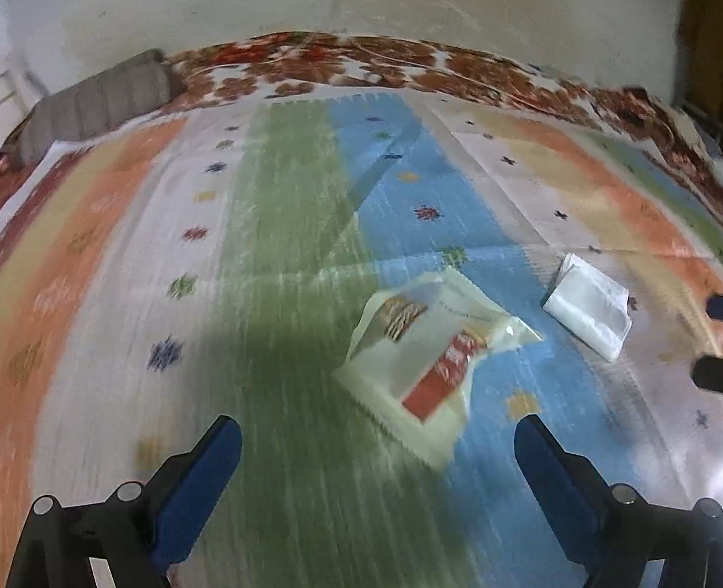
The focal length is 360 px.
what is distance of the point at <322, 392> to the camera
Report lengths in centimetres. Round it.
17 cm, roughly.
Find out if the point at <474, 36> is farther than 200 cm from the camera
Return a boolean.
False
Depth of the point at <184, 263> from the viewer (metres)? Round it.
0.23 m from the camera.
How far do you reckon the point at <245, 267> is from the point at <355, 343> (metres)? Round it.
About 0.12 m, straight-line.
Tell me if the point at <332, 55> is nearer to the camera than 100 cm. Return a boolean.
True
